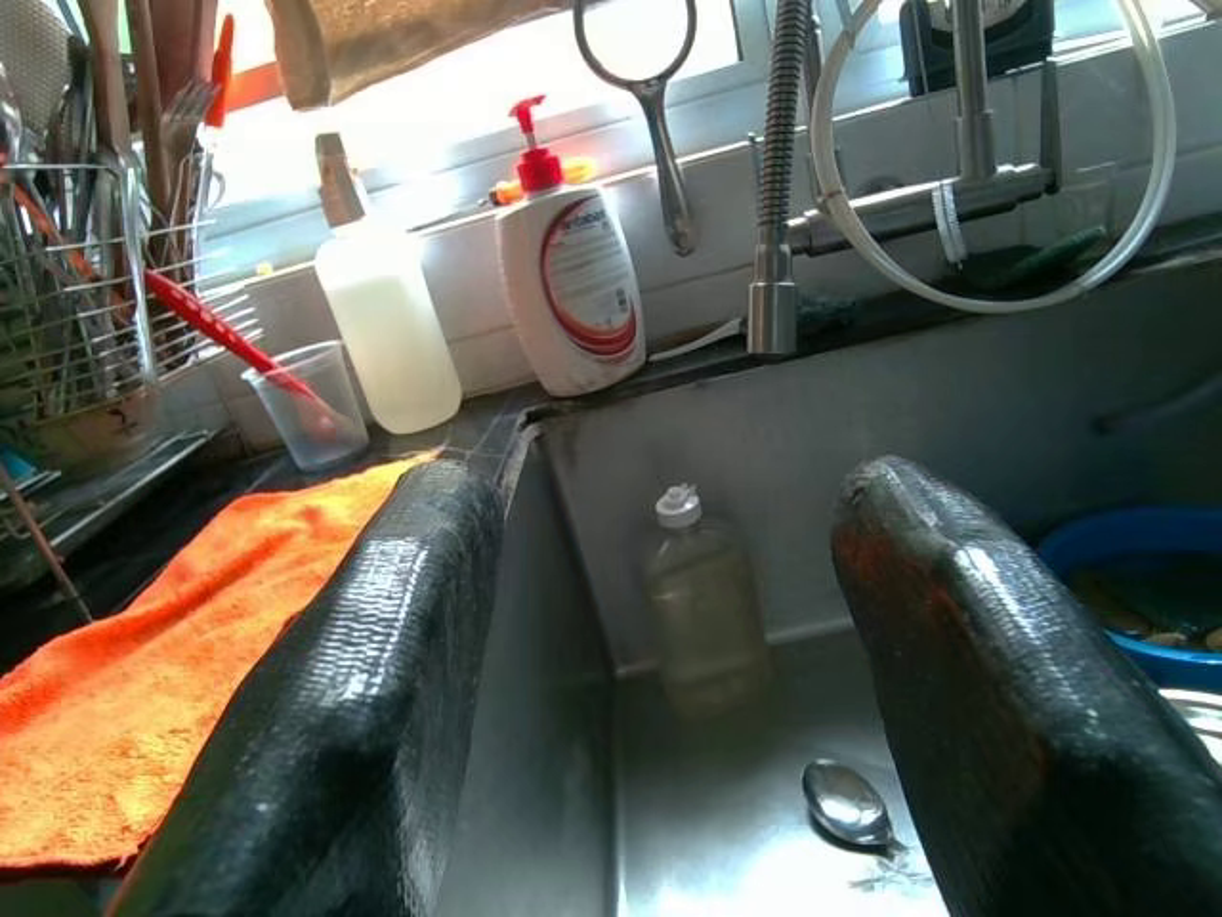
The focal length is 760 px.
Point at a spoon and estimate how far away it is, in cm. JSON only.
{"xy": [848, 803], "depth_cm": 43.9}
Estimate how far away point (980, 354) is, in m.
0.508
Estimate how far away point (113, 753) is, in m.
0.264
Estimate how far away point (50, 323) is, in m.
0.402
